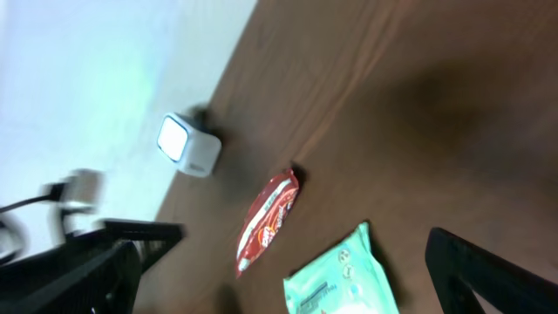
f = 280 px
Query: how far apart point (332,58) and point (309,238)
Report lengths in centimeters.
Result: 21.0 cm or so.
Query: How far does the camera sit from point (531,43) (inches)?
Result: 7.5 in from the camera.
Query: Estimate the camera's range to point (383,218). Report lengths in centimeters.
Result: Close to 25.0 cm.
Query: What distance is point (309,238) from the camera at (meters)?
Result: Maybe 0.312 m.
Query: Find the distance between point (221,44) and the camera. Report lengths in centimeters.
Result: Around 57.0 cm.
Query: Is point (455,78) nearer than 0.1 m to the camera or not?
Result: no
